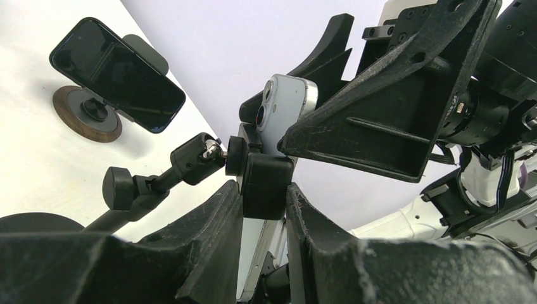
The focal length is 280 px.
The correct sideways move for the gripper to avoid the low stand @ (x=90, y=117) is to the right.
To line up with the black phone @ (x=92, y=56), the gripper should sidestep left.
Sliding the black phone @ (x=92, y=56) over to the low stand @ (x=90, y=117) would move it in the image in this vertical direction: down.
